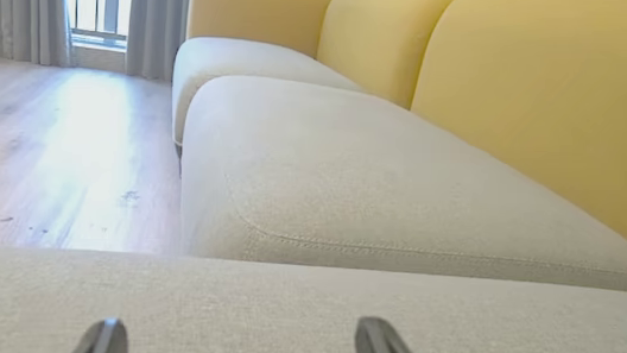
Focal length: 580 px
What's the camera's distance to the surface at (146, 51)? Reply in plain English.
Roughly 354 centimetres from the viewpoint.
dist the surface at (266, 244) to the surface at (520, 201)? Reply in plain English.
~39 centimetres
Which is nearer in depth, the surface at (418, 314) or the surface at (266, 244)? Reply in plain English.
The closer one is the surface at (418, 314).
